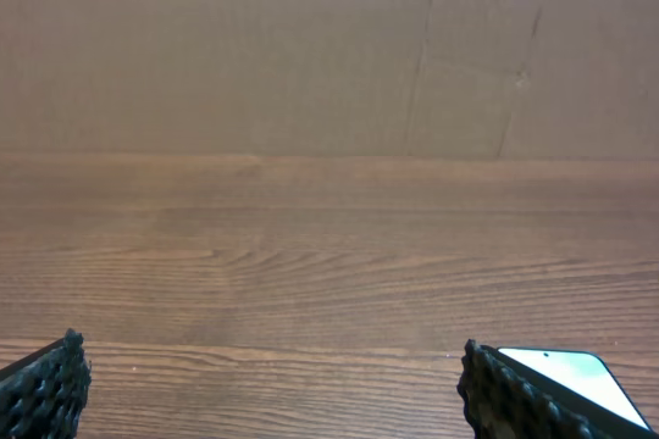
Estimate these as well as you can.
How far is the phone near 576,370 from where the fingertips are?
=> 28.4 cm.
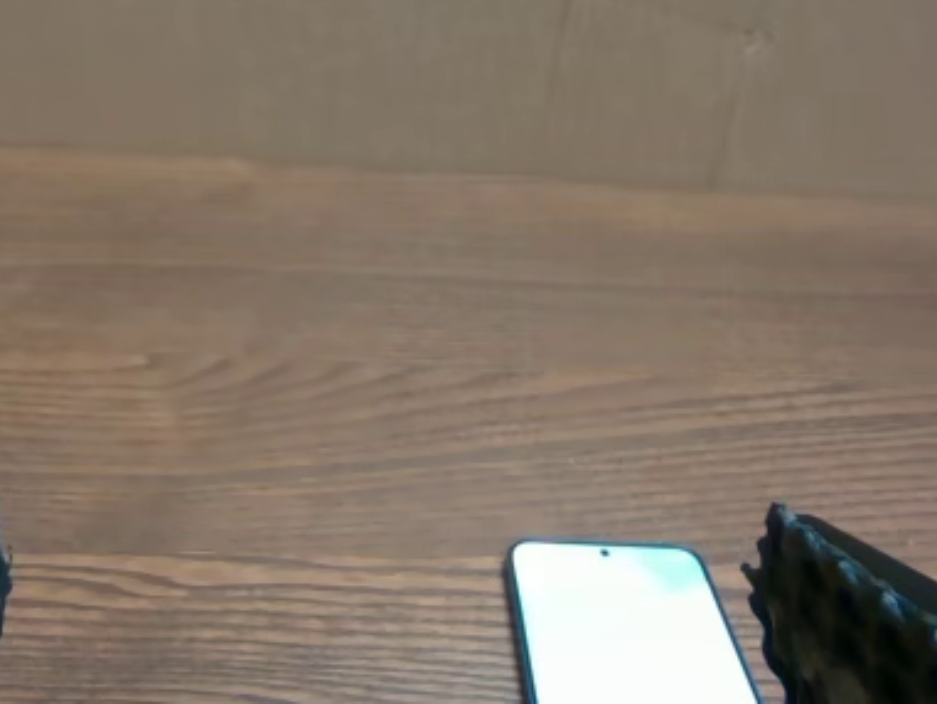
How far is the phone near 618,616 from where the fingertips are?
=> 22.6 cm.
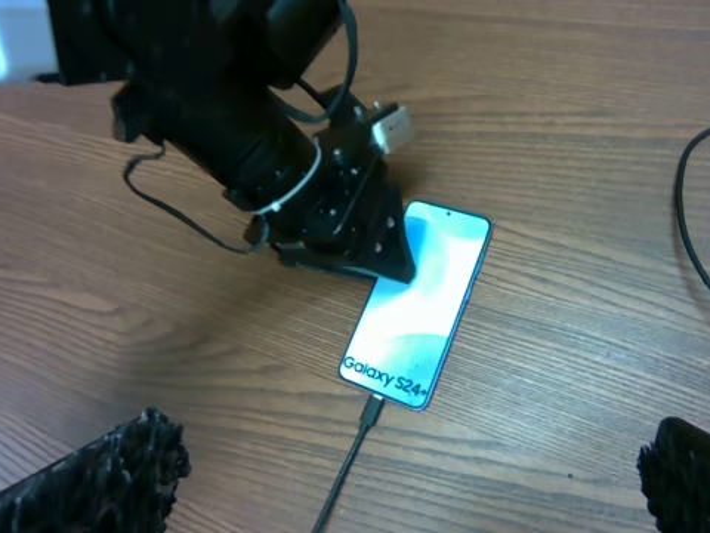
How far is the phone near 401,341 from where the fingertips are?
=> 27.3 cm.
